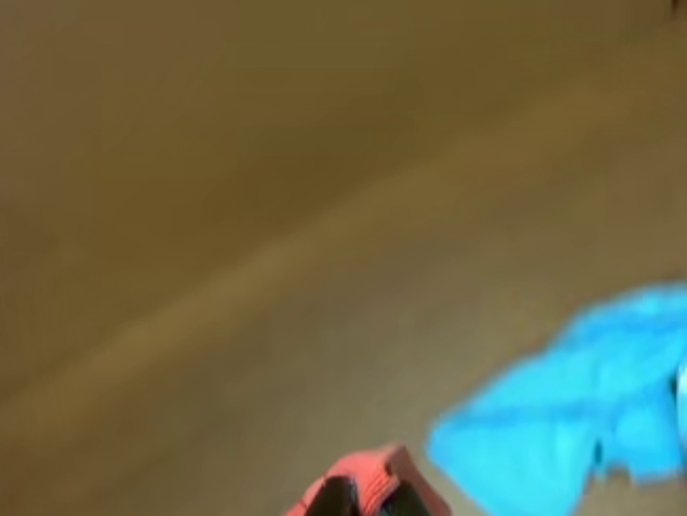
For this image, determine the depth of the spot at pixel (225, 153). (Unit: inches) Leave out the unit. -> 25.1
please estimate depth for the spot at pixel (132, 153)
(Unit: inches) Leave out the unit. -> 23.3
Give the depth of the spot at pixel (497, 91) relative to the camera. (Unit: inches) Leave out the unit. -> 28.5
Is the spot at pixel (438, 371) more distant from the camera than 38 in? (Y/N) -> N
